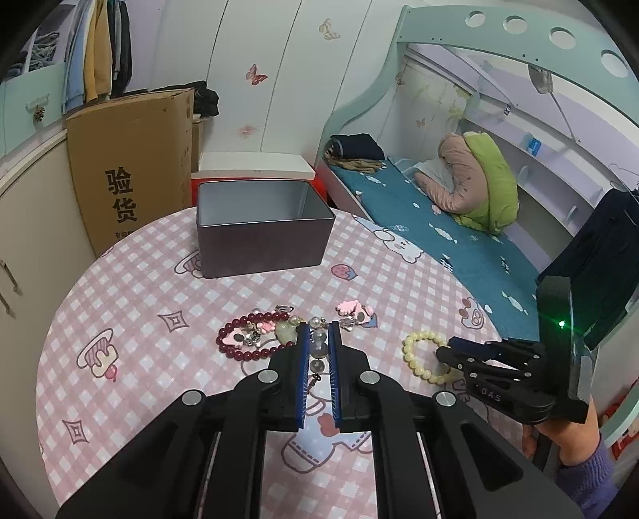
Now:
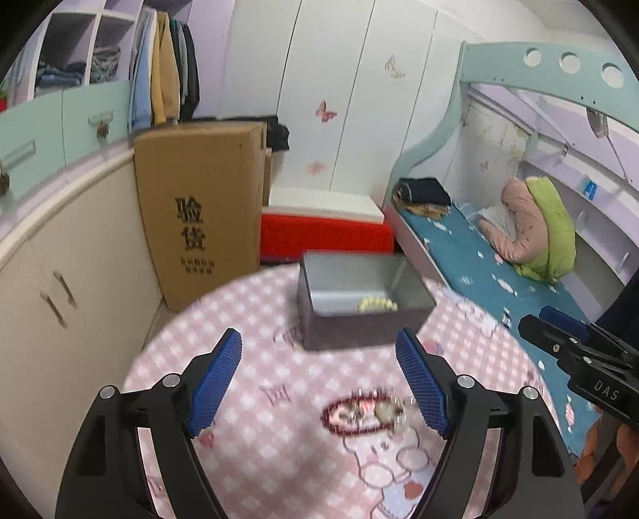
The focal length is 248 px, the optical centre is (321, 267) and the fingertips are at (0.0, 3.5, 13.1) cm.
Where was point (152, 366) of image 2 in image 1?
[69, 311]
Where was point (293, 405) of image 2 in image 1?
[190, 330]
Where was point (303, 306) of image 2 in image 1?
[198, 229]
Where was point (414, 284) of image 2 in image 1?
[314, 201]
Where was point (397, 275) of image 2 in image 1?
[302, 198]
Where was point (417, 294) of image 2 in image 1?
[317, 211]
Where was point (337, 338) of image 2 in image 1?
[237, 263]
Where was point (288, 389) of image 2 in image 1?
[185, 314]
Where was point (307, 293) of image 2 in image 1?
[196, 212]
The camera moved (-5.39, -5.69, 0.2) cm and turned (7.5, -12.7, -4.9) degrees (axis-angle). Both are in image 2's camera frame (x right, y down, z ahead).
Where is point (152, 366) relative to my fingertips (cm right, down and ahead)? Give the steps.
Same point in image 1: (69, 311)
Lens distortion: too large to triangulate
Depth: about 20.4 cm
Right of the camera: about -18.0 cm
Down from the camera: about 10.6 cm
Offset = (right, down, depth) - fingertips = (-18.0, 10.6, 20.4) - (0.0, 3.5, 13.1) = (-18.0, 7.1, 7.3) cm
Would the fingertips close on that exact spot? no
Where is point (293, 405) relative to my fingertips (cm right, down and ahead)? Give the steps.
Same point in image 1: (190, 330)
Lens distortion: too large to triangulate
Depth: about 21.0 cm
Right of the camera: about -2.6 cm
Down from the camera: about 13.3 cm
Offset = (right, down, depth) - fingertips = (-2.6, 13.3, 21.0) - (0.0, 3.5, 13.1) = (-2.6, 9.8, 7.9) cm
Would the fingertips close on that exact spot? no
